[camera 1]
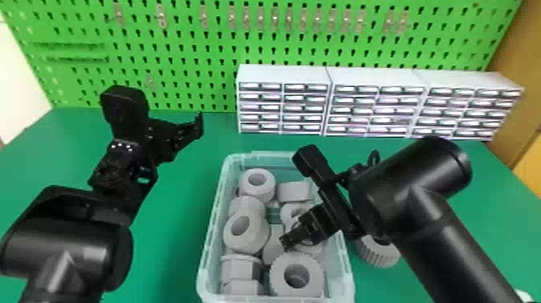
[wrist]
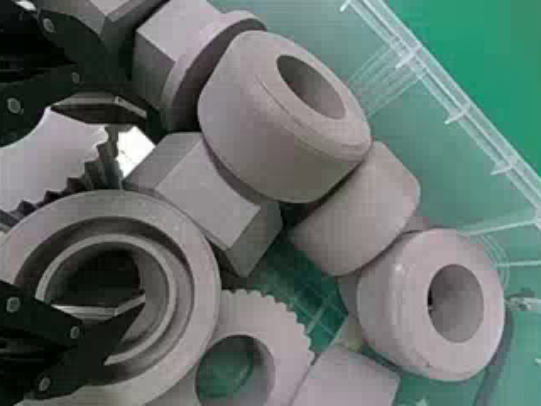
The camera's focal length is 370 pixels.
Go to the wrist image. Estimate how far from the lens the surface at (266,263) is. 30.1 centimetres
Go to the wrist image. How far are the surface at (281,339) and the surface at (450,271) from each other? 12.7 centimetres
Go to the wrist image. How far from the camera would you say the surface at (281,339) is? 23.3 centimetres
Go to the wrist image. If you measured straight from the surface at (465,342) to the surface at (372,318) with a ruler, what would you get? 6.2 centimetres
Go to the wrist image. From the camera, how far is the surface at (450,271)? 24.8 centimetres
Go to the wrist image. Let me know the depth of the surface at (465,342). 22.3 centimetres
